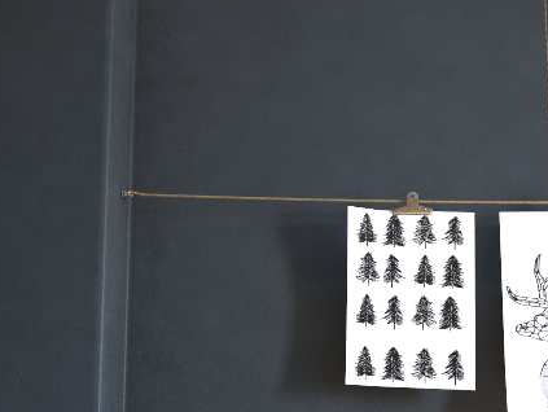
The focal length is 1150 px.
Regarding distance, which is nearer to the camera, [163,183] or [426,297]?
[426,297]

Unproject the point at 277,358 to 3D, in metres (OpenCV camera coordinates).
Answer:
(0.01, 0.49, 3.65)

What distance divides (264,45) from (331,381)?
45.4 inches

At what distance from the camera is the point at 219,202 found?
379 centimetres

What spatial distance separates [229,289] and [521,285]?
920 mm

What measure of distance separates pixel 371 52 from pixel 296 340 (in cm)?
100

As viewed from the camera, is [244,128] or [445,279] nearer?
[445,279]

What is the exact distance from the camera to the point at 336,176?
378cm

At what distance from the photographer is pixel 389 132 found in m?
3.80

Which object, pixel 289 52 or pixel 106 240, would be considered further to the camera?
pixel 289 52

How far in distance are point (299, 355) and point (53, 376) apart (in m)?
0.78

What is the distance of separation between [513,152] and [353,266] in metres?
0.65

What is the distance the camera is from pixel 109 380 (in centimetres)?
349

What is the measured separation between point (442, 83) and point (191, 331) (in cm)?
116

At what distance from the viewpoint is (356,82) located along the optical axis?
3.85 metres

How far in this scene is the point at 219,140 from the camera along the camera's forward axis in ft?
12.6

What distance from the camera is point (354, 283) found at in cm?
359

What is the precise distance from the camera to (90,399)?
337cm

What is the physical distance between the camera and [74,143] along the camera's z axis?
3572 mm

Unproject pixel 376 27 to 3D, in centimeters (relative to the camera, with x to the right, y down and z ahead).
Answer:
(34, -60, 389)

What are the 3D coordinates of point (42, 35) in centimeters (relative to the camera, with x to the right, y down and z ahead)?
(-74, -54, 367)
